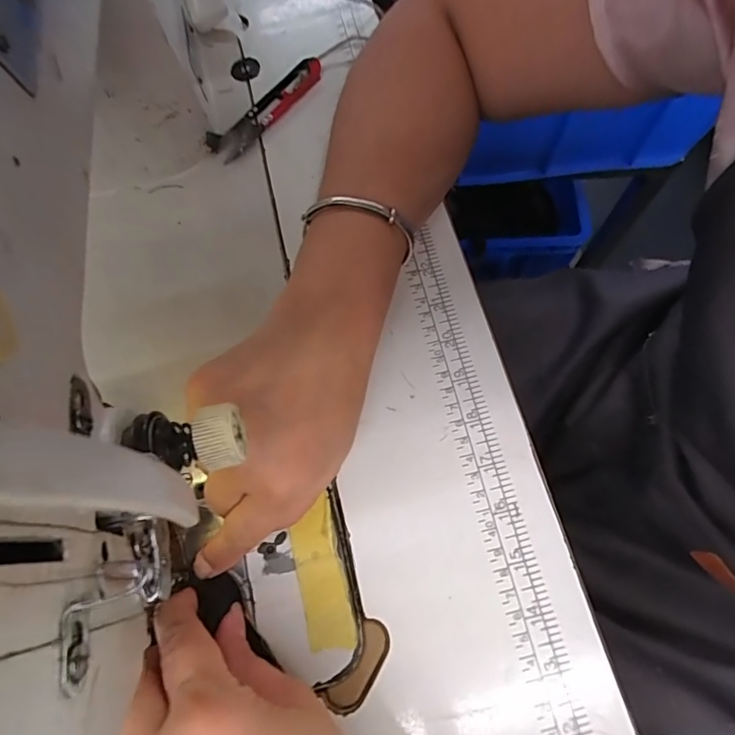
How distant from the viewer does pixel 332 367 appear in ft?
0.741

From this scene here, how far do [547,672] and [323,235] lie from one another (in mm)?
242

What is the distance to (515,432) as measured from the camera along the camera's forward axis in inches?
10.70

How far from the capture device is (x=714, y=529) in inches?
12.91

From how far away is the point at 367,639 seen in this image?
0.242 m

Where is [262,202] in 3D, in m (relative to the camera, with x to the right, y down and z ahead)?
(-0.072, -0.114, 0.331)

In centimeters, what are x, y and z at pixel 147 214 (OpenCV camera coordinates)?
(-15.3, -10.6, 33.4)

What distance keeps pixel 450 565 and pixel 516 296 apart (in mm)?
318

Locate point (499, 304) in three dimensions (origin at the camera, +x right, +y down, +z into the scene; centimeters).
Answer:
(13.5, -6.4, 49.1)

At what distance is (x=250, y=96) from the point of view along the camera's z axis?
14.89 inches

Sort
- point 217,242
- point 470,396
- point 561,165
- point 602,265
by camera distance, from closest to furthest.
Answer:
1. point 470,396
2. point 217,242
3. point 561,165
4. point 602,265

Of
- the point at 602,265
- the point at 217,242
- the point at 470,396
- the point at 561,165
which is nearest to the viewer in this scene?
the point at 470,396

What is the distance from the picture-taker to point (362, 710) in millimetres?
232

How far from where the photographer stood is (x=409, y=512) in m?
0.260

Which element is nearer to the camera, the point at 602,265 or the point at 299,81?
the point at 299,81

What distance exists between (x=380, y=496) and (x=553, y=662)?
11.5 cm

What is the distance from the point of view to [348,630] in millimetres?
242

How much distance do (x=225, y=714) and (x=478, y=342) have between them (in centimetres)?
21.8

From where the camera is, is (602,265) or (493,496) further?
(602,265)

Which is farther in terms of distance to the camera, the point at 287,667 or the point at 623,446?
the point at 623,446

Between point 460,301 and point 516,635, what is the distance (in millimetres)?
186

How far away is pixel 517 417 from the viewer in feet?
0.903

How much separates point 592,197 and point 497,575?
71.1 centimetres
